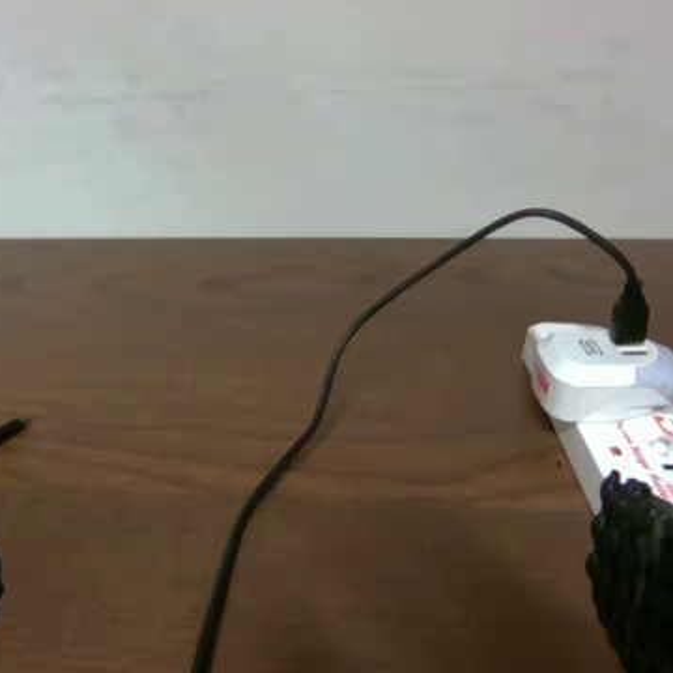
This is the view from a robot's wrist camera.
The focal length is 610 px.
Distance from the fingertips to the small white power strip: 276 millimeters.
